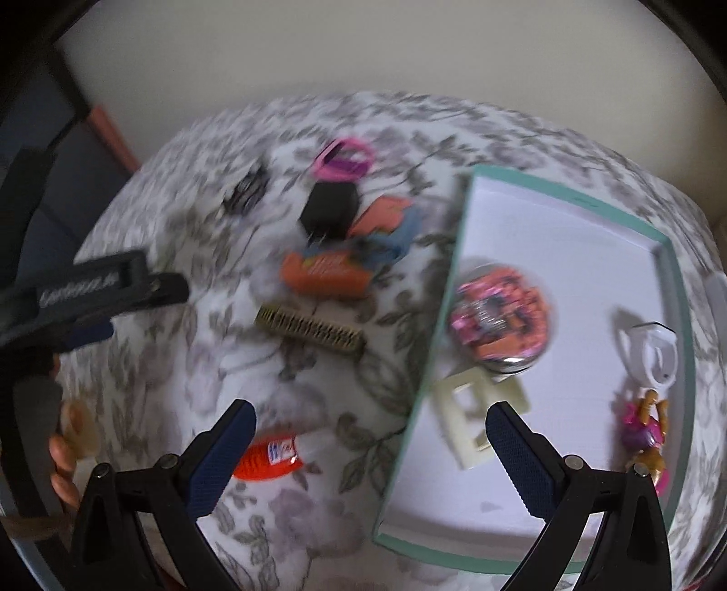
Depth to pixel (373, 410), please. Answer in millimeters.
It's 175 mm away.

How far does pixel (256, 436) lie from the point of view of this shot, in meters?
The camera is 0.179 m from pixel (256, 436).

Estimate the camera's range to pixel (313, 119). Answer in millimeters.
356 mm.

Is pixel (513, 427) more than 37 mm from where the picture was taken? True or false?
True

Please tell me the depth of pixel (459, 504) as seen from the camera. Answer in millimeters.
That's 138 mm.

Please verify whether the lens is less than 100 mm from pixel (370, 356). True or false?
False

